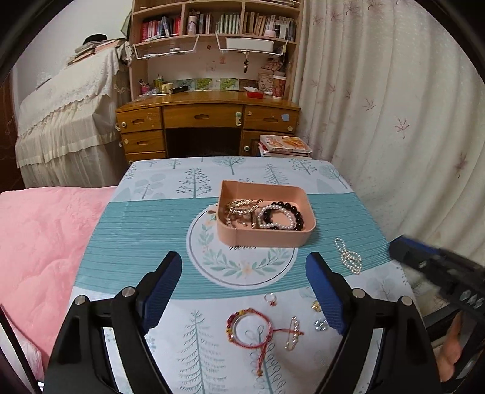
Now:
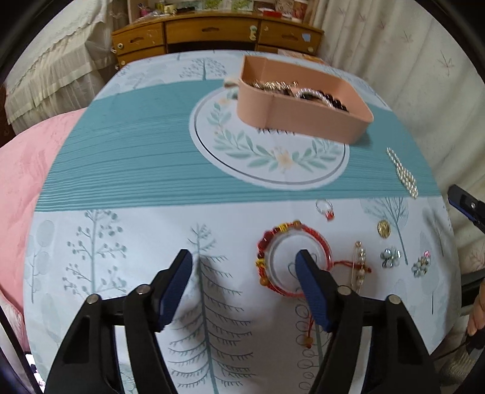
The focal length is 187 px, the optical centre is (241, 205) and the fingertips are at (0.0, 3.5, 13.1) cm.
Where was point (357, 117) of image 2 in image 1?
[300, 231]
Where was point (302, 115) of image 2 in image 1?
[259, 236]
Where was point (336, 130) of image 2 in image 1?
[287, 240]
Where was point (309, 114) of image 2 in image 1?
[264, 235]
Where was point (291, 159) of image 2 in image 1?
[251, 269]
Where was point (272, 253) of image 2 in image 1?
[235, 325]
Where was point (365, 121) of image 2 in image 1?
[307, 231]
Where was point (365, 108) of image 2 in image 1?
[311, 217]
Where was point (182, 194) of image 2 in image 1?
[183, 292]
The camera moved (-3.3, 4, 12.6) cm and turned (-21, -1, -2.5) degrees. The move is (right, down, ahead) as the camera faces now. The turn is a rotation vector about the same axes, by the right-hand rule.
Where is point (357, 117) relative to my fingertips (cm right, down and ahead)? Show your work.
Match in image 1: (300, 231)
Lens distortion: too large to triangulate
Depth by eye: about 16.6 cm
Right of the camera: about 13.4 cm
Down from the camera: about -10.1 cm
From the fingertips = (right, down, depth) - fingertips = (13.4, -10.1, 16.6) - (0.0, 3.5, 13.1) = (13.4, -13.6, 3.5) cm
Is that point where the fingertips would close? no
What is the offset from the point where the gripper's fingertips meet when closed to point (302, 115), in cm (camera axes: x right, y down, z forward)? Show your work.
Match in image 1: (259, 236)
Lens distortion: too large to triangulate
Depth by eye: about 18.0 cm
Right of the camera: about 6.8 cm
Down from the camera: about -9.9 cm
From the fingertips = (right, down, depth) - fingertips = (6.8, -9.9, 18.0) - (0.0, 3.5, 13.1) = (6.8, -13.4, 4.9) cm
Is that point where the fingertips would close? no
